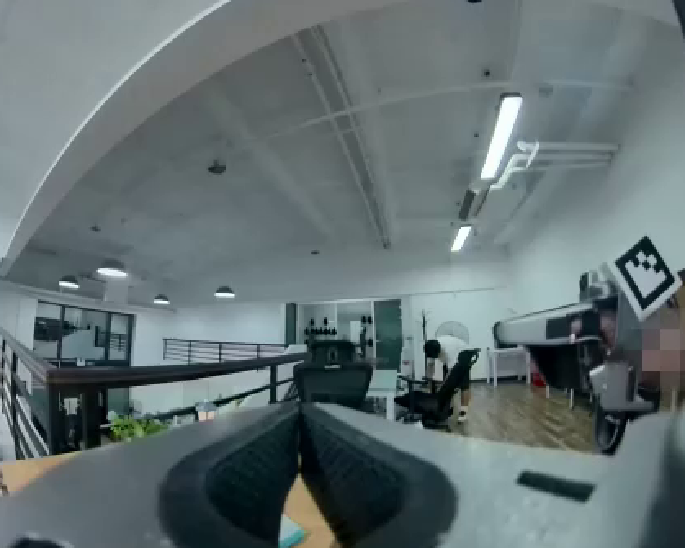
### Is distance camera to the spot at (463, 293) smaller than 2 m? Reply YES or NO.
NO

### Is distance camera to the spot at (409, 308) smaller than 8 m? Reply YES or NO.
YES

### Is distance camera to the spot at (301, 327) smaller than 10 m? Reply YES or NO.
YES

